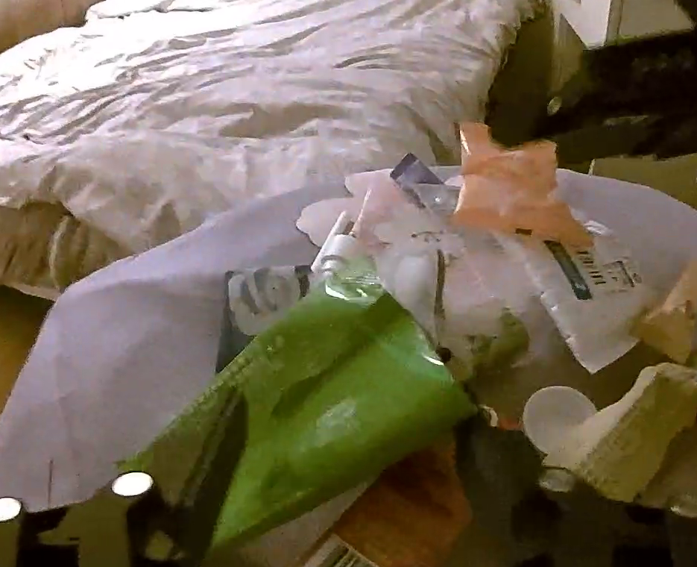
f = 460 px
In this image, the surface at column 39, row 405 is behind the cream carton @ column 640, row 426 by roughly 3.2 cm.
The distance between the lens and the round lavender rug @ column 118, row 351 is 21.5 cm.
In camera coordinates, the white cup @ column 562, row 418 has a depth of 17.6 cm.
